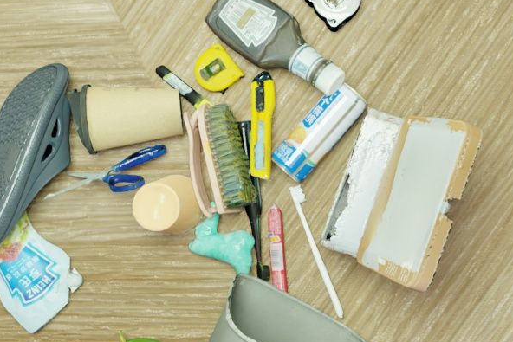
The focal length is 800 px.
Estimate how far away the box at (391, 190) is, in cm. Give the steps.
Opposite edges: (442, 117), (385, 277)
True span across the line of sight ≈ 19.2 cm
Span in the image = √((442 - 385)² + (277 - 117)²) = 170 px
Distance = focal length × true span / span in the image = 800 × 19.2 / 170 = 90.4 cm
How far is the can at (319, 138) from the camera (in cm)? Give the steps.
Opposite edges: (355, 90), (283, 171)
True span across the line of sight ≈ 13.8 cm
Span in the image = √((355 - 283)² + (171 - 90)²) = 108 px
Distance = focal length × true span / span in the image = 800 × 13.8 / 108 = 102.2 cm
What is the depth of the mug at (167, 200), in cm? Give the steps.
Opposite edges: (132, 207), (200, 208)
True span across the line of sight ≈ 8.6 cm
Span in the image = √((200 - 132)² + (208 - 207)²) = 68 px
Distance = focal length × true span / span in the image = 800 × 8.6 / 68 = 101.2 cm
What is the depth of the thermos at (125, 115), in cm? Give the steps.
Opposite edges: (74, 123), (181, 101)
True span across the line of sight ≈ 14.2 cm
Span in the image = √((181 - 74)² + (123 - 101)²) = 109 px
Distance = focal length × true span / span in the image = 800 × 14.2 / 109 = 104.2 cm
